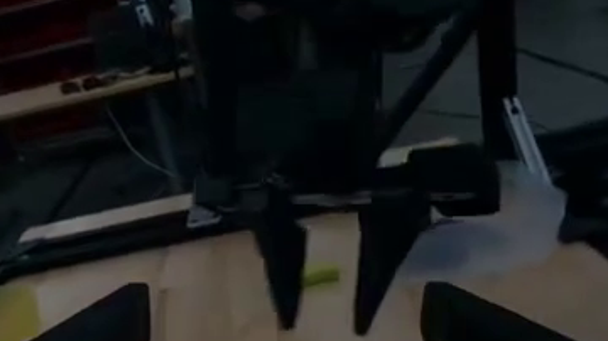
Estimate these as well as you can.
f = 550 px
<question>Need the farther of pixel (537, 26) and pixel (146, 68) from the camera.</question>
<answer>Pixel (537, 26)</answer>
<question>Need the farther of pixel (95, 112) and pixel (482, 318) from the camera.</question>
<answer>Pixel (95, 112)</answer>
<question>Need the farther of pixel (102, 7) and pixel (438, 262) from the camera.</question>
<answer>Pixel (102, 7)</answer>
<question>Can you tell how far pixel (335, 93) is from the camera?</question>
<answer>About 0.32 meters</answer>
